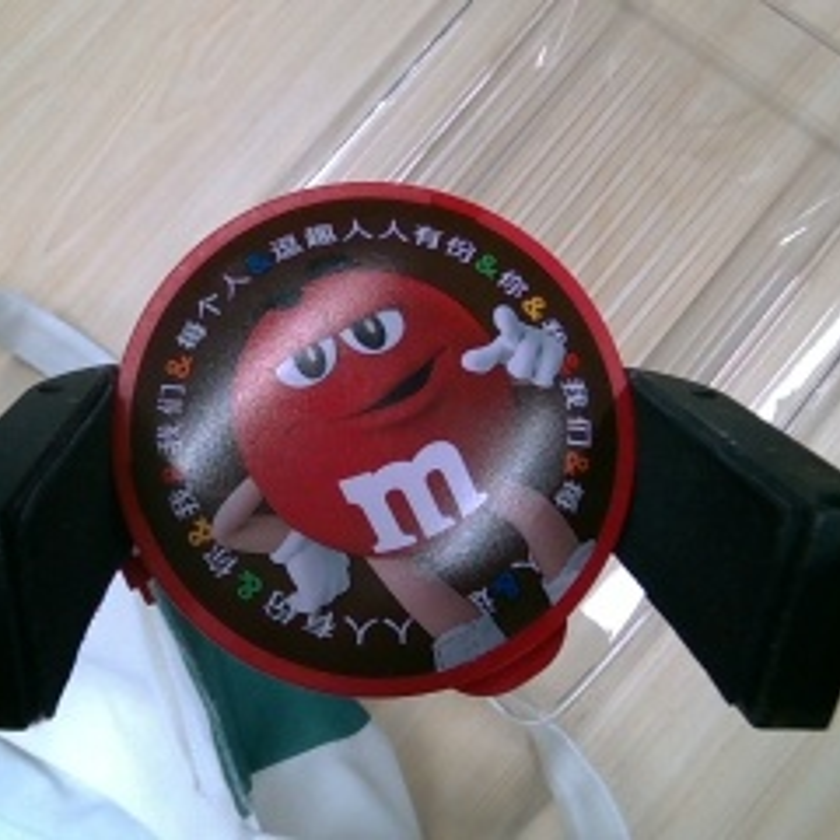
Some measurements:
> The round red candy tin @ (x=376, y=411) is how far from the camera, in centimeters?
9.2
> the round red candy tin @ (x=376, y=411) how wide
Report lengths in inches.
2.5
